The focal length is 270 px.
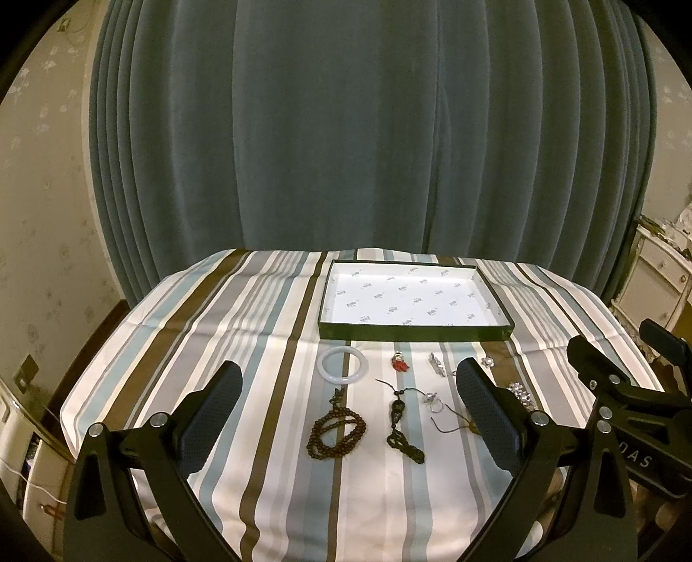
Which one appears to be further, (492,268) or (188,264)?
(188,264)

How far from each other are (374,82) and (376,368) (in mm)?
783

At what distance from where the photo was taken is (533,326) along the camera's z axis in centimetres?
42.9

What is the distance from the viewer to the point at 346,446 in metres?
0.26

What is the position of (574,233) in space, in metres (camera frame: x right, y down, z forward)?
(1.041, -0.257, 0.876)

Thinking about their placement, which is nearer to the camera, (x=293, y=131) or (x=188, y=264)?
(x=293, y=131)

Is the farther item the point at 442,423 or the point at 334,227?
the point at 334,227

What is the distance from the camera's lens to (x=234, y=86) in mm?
610

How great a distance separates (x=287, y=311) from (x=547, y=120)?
1.12 metres

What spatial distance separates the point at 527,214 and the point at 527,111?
424mm

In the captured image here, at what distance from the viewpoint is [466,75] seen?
58.4 centimetres

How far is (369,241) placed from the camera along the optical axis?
92.2cm

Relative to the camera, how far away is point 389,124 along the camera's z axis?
0.69 meters

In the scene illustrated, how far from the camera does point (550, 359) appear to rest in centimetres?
35.0

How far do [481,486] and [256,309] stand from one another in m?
0.45

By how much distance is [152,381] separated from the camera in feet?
1.00

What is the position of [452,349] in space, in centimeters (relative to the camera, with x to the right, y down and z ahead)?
(16.2, 9.6, 39.1)

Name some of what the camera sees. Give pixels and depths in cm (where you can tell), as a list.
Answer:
- milky white bangle [344, 365]
- tablecloth [268, 328]: 42.9 cm
- dull teal-grey curtain [368, 129]: 70.8 cm
- blackish knotted pendant [398, 411]: 29.8 cm
- dark brown bead bracelet [336, 434]
- red charm [400, 364]: 36.0 cm
